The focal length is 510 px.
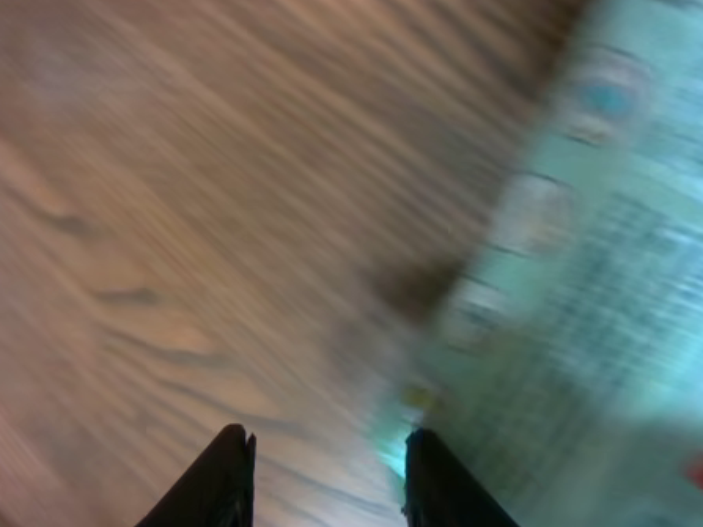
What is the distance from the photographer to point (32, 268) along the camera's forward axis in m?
0.188

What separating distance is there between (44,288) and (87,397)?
0.044 m

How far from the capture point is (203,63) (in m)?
0.132

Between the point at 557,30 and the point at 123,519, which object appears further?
the point at 123,519

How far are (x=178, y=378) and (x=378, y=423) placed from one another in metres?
0.071

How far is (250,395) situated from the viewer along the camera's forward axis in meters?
0.152

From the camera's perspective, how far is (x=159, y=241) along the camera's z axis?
6.07 inches

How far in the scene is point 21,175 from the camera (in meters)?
0.178

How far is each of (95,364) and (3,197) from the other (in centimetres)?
7.1

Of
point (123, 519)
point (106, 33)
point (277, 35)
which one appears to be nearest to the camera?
point (277, 35)

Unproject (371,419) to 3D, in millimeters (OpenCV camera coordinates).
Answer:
(5, 41, 134)

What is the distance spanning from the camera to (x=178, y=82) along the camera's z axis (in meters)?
0.137

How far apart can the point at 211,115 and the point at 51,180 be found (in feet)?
0.247

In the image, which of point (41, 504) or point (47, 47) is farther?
point (41, 504)

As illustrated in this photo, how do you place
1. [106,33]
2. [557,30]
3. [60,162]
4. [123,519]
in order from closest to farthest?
[557,30], [106,33], [60,162], [123,519]

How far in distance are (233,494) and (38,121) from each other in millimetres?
152

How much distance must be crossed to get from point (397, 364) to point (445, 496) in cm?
5.8

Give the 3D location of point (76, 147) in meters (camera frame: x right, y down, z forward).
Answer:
(-0.088, -0.037, 0.161)

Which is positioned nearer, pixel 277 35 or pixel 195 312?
pixel 277 35

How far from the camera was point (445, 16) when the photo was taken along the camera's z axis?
103 mm

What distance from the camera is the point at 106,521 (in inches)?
8.13

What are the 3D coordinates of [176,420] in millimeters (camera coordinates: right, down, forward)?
(-59, 53, 170)

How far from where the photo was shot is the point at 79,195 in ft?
0.546
